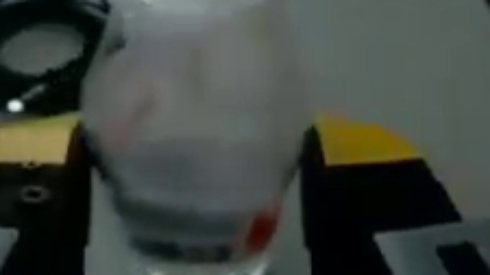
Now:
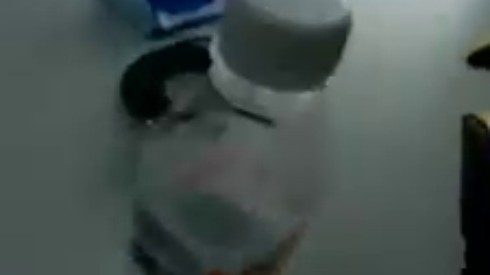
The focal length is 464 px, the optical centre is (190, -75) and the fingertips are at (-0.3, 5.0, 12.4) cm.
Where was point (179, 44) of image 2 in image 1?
out of view
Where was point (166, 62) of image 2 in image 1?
out of view
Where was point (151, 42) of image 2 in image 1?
out of view
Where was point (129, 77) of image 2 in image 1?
out of view
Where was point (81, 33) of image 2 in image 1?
out of view
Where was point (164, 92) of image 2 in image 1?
[5, 67]
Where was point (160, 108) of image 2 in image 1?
[12, 85]
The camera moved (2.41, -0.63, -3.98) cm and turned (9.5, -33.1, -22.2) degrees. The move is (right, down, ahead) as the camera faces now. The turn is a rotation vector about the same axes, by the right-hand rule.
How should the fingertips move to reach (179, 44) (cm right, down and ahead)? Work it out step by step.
In image 1: out of view, so can't triangulate
Depth ≈ 36.2 cm
Right of the camera ≈ -0.8 cm
Down from the camera ≈ 9.6 cm
From the fingertips = (right, down, depth) - fingertips = (-0.8, 9.6, 36.2) - (-0.3, 5.0, 12.4) = (-0.5, 4.6, 23.8) cm
Between the fingers? no
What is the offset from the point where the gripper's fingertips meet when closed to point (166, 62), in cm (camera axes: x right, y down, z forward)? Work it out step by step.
In image 1: out of view, so can't triangulate
Depth ≈ 34.4 cm
Right of the camera ≈ -1.8 cm
Down from the camera ≈ 10.5 cm
From the fingertips = (right, down, depth) - fingertips = (-1.8, 10.5, 34.4) - (-0.3, 5.0, 12.4) = (-1.5, 5.5, 22.0) cm
Between the fingers? no
